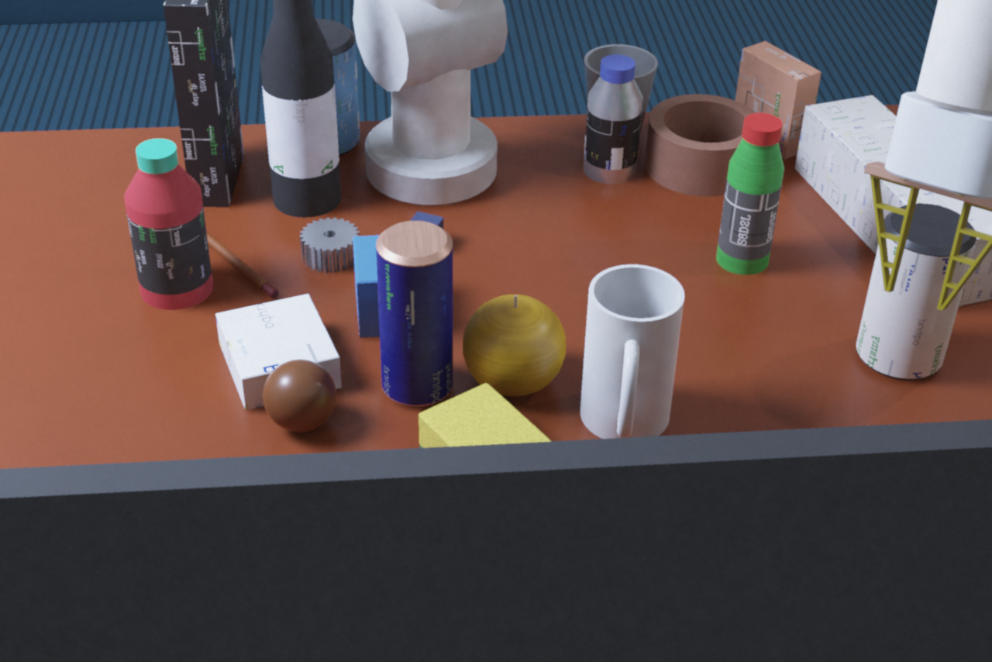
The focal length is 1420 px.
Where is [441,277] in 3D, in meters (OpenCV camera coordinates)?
(-0.038, -0.037, 0.977)

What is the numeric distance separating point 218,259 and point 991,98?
0.656 m

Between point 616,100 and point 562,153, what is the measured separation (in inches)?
4.13

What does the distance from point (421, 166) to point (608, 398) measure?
345 mm

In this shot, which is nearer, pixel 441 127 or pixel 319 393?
pixel 319 393

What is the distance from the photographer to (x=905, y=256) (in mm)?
1013

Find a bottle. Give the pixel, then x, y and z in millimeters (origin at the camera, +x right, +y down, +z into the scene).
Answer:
(167, 229), at (-251, -77, 1085)

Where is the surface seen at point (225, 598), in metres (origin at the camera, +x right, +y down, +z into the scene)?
(-0.136, 0.134, 0.714)

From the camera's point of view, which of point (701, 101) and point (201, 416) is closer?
point (201, 416)

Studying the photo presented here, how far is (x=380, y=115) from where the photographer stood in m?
3.175

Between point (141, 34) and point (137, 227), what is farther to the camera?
point (141, 34)

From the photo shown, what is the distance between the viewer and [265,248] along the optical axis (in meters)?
1.201

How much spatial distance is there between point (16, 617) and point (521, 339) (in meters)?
0.419

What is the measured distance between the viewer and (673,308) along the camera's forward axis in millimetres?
993

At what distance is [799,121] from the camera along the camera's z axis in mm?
1312

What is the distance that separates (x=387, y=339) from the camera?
1.012 meters

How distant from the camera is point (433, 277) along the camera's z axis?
972 millimetres

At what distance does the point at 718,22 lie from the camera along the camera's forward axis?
3.579m
